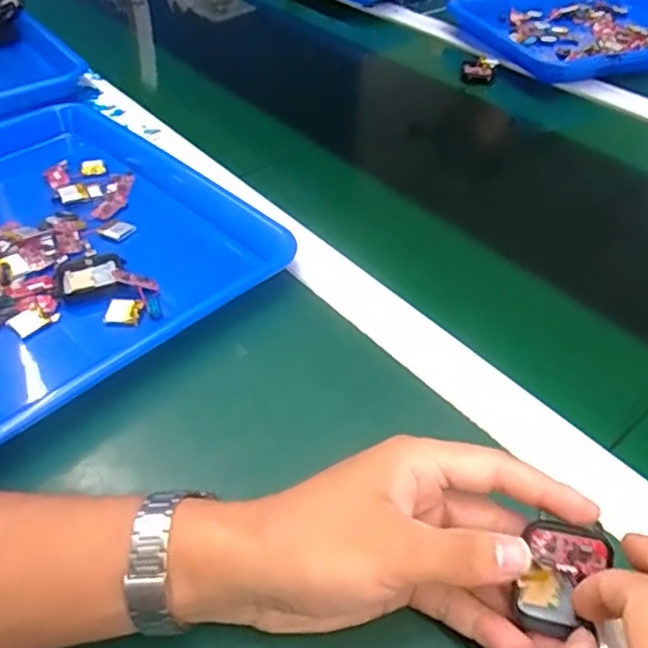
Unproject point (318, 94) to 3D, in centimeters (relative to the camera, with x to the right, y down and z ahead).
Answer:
(-1.1, -52.2, 141.5)

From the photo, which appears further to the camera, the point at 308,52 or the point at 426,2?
the point at 308,52

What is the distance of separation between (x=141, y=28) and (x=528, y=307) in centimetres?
86.6

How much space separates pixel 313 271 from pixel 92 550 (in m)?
0.256

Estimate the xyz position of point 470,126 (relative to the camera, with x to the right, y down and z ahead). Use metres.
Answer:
(0.291, -0.391, 1.216)

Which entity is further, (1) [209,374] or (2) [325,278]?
(2) [325,278]

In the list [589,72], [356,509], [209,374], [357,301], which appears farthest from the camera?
[589,72]

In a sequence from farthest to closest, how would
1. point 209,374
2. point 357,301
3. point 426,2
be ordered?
1. point 426,2
2. point 357,301
3. point 209,374

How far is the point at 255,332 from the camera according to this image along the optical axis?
422mm

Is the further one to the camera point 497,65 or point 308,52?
point 308,52

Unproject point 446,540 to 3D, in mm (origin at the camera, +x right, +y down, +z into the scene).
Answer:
(49, 86, 256)

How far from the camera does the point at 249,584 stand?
0.828 ft

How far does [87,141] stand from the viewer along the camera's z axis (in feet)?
1.892

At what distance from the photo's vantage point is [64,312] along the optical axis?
43.5 centimetres

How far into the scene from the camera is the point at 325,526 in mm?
254

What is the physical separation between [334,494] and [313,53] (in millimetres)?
1180

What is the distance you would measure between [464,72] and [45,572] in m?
0.632

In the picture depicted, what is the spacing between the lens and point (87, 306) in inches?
17.13

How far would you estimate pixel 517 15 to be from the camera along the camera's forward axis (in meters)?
0.787

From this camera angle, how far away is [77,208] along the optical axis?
0.506 meters

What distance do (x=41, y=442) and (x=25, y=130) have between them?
13.38 inches

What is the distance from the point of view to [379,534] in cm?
24.9

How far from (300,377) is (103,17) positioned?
80.0 cm
